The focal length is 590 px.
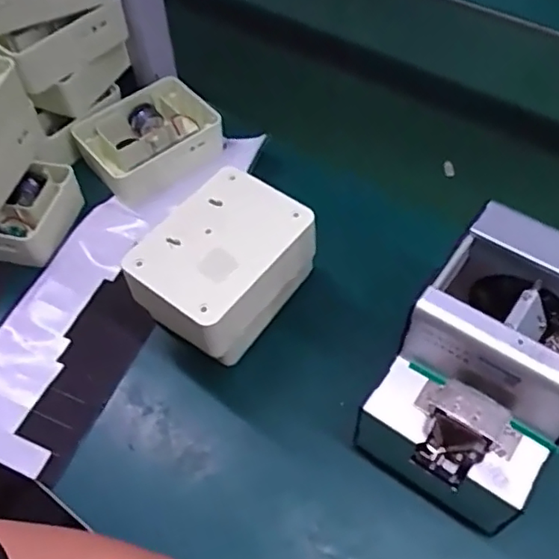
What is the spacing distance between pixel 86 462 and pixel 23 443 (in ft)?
0.19

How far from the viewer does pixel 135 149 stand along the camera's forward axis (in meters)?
0.66

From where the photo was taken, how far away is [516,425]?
40.4 cm

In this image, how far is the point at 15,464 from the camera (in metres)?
0.49

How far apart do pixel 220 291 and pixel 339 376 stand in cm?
15.3

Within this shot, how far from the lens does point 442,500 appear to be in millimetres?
443

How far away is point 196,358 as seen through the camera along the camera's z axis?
0.55 metres

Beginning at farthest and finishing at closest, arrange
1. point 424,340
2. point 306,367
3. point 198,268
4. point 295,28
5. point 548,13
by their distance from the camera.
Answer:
point 548,13, point 295,28, point 306,367, point 198,268, point 424,340

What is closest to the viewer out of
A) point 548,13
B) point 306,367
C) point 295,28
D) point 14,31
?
point 306,367

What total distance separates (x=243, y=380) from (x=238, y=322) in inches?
3.56

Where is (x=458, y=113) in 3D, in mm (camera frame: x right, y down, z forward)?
(249, -232, 821)

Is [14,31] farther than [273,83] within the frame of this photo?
No

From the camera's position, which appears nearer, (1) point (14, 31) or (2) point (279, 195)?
(2) point (279, 195)

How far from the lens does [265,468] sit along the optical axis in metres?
0.49

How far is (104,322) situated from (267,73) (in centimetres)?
47.2

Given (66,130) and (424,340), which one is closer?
(424,340)

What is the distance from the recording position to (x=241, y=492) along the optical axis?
18.95 inches

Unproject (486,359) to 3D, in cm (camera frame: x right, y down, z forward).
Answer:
(13.8, 5.3, 39.2)

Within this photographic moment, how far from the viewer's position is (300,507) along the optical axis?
0.47 meters

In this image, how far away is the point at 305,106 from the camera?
2.948ft

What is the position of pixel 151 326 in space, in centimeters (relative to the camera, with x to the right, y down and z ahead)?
(-12.4, 4.5, 57.1)

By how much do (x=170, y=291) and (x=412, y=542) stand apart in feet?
0.87

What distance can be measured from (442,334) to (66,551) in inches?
10.59
